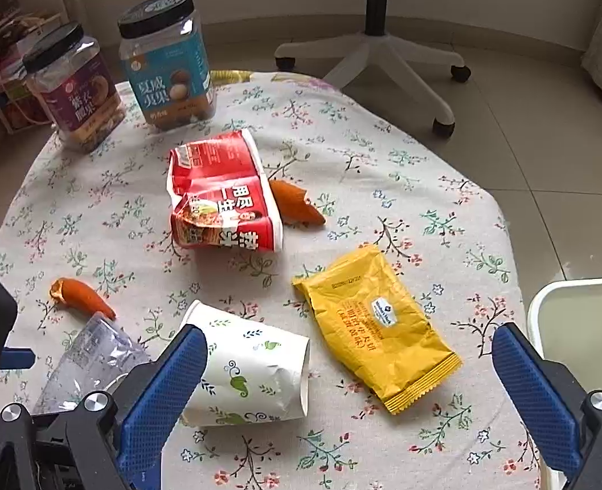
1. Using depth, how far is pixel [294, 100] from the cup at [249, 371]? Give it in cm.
34.5cm
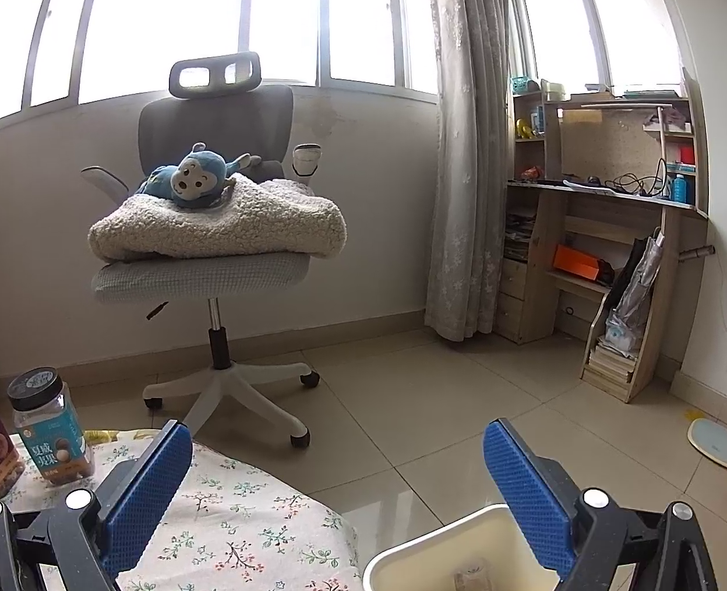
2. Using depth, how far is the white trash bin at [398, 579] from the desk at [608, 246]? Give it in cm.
155.1cm
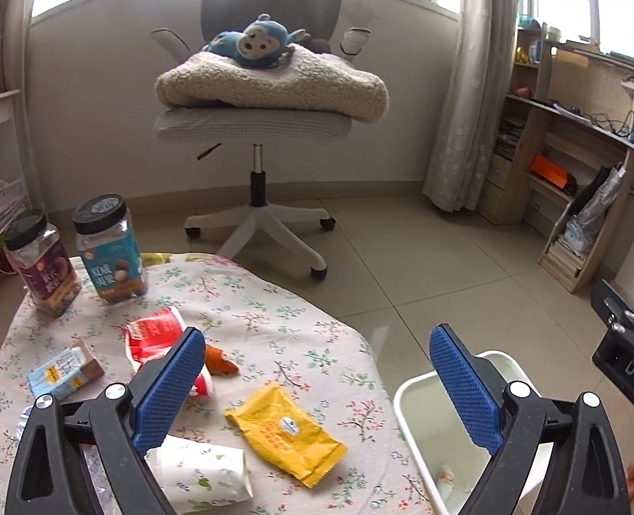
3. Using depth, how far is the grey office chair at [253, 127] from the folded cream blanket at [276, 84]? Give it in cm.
10.6cm
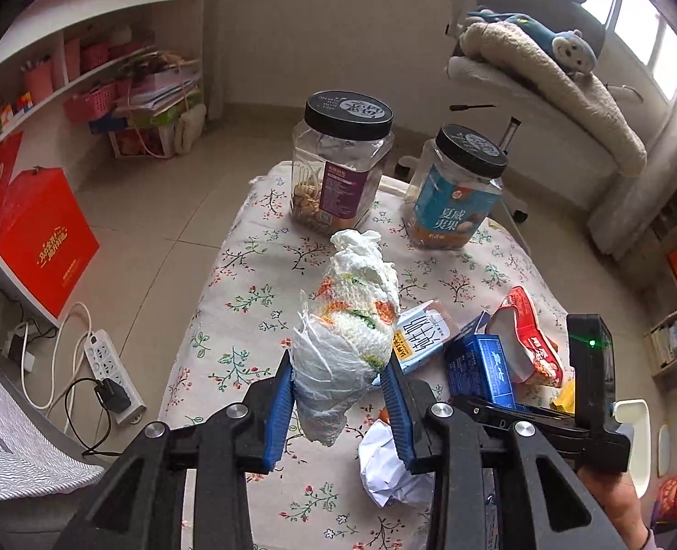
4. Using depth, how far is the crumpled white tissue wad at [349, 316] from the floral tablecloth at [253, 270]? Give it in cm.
23.9cm
